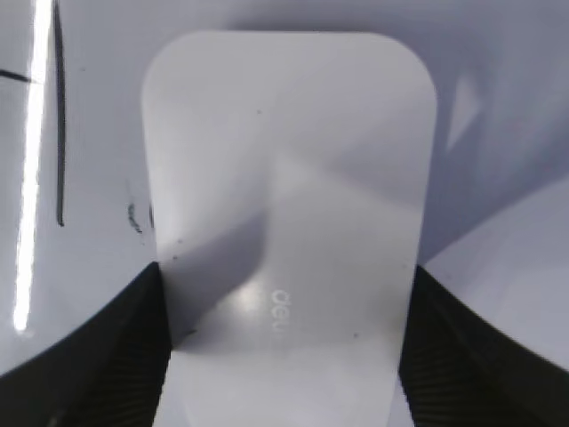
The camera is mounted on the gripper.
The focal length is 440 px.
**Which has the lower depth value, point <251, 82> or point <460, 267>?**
Point <251, 82>.

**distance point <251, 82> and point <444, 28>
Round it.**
5 cm.

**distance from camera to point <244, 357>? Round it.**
12 cm.

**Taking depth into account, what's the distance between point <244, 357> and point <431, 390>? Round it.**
5 cm.

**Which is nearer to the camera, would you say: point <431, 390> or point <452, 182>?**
Point <431, 390>.

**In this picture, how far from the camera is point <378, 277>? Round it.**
10 cm.

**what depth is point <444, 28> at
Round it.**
11 cm.

